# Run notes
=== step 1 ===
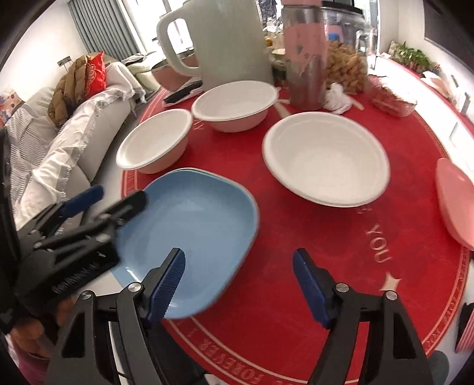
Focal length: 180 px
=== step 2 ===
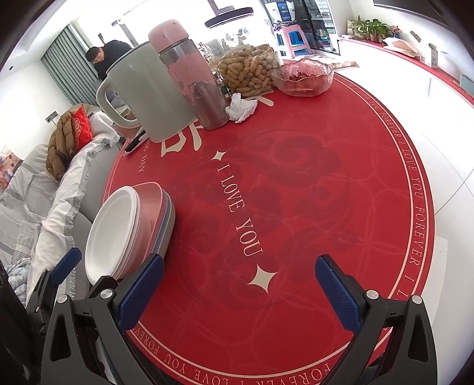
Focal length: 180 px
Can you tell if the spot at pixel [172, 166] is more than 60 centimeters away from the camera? no
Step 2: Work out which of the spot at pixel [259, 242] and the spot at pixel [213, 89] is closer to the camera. That would be the spot at pixel [259, 242].
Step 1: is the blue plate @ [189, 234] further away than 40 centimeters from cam no
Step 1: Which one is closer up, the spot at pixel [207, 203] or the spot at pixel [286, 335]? The nearer one is the spot at pixel [286, 335].
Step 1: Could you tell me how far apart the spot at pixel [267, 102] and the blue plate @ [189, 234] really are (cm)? They're about 19.2 centimeters apart.
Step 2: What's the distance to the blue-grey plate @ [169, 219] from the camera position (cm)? 20.2 centimeters.
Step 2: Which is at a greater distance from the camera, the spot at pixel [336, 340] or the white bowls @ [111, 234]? The farther one is the white bowls @ [111, 234].
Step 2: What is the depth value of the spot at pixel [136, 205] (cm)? Around 17.5 centimeters.
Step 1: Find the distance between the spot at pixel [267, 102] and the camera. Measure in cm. Estimated at 21.6 centimeters.
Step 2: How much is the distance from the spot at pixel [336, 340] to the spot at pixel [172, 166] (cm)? My estimate is 34.2 centimeters.
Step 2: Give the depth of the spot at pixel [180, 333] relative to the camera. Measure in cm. It's about 15.4 centimeters away.
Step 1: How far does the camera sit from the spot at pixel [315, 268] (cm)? 8.8 centimeters from the camera.
